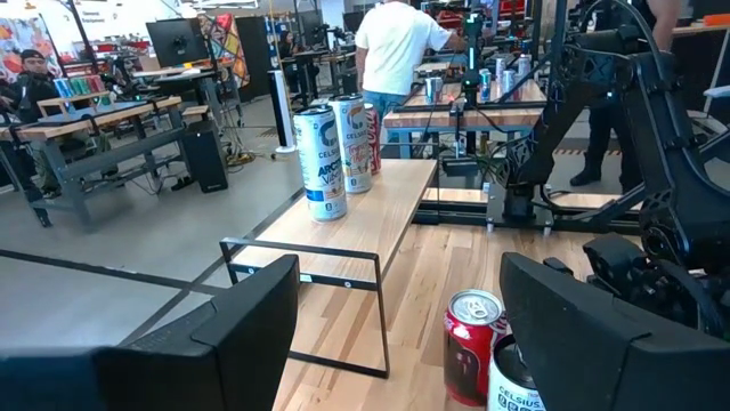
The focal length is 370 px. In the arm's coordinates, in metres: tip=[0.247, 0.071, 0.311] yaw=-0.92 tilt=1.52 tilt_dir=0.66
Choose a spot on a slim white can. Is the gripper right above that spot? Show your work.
Slim white can: at (513, 392)
Spot straight below the gripper: below the image
Error right in the image ~ 0.079 m
Error up in the image ~ 0.100 m
Image right, in the arm's axes = (cos(yaw), sin(yaw)) = (cos(-0.92), sin(-0.92)) = (0.606, -0.796)
Image up, in the arm's axes = (-sin(yaw), cos(yaw)) = (0.796, 0.606)
Move = error right * image right + error up * image up = 0.079 * (0.606, -0.796) + 0.100 * (0.796, 0.606) = (0.127, -0.002) m
New position = tip + move = (0.247, 0.071) + (0.127, -0.002) = (0.374, 0.069) m
Length of the move = sqrt(0.127**2 + (-0.002)**2) = 0.127 m
Lined up (within 0.02 m)? 0.127 >= 0.02, so no
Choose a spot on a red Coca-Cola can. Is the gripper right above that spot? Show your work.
Red Coca-Cola can: at (475, 320)
Spot straight below the gripper: below the image
Error right in the image ~ 0.077 m
Error up in the image ~ 0.204 m
Image right, in the arm's axes = (cos(yaw), sin(yaw)) = (cos(-0.92), sin(-0.92)) = (0.606, -0.796)
Image up, in the arm's axes = (-sin(yaw), cos(yaw)) = (0.796, 0.606)
Move = error right * image right + error up * image up = 0.077 * (0.606, -0.796) + 0.204 * (0.796, 0.606) = (0.209, 0.062) m
New position = tip + move = (0.247, 0.071) + (0.209, 0.062) = (0.456, 0.133) m
Length of the move = sqrt(0.209**2 + 0.062**2) = 0.218 m
Lined up (within 0.02 m)? 0.218 >= 0.02, so no
